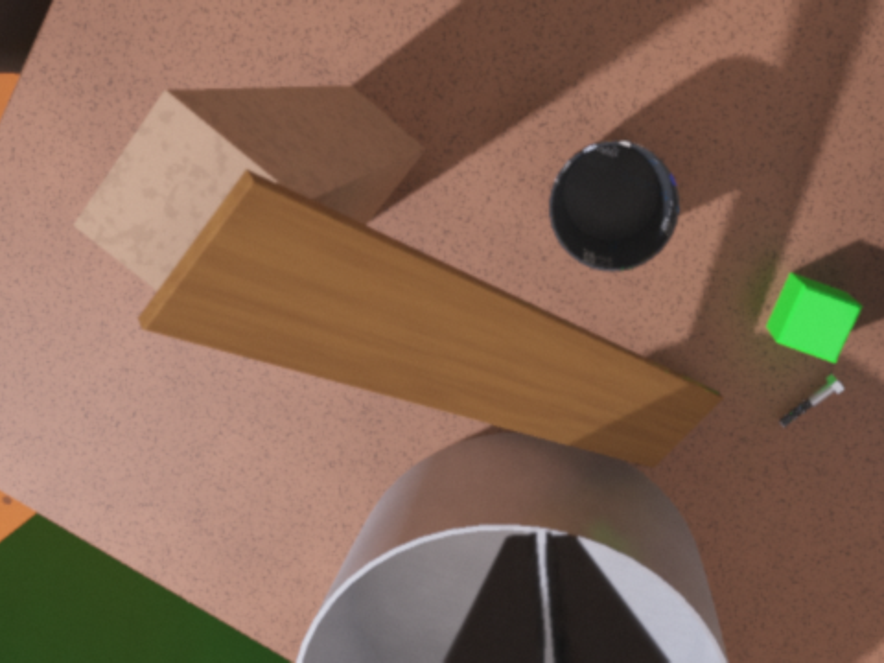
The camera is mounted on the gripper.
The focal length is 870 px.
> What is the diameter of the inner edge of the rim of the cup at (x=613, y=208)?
Roughly 5 cm
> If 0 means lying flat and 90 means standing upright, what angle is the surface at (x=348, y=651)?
Roughly 89 deg
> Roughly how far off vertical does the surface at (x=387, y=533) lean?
Roughly 1 deg
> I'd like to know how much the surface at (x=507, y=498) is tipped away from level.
Roughly 90 deg
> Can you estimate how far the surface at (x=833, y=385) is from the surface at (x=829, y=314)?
Roughly 4 cm
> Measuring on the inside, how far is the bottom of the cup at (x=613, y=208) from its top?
Roughly 4 cm
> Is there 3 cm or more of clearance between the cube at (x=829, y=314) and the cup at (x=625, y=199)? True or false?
True
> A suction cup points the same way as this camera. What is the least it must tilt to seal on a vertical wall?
Roughly 71 deg
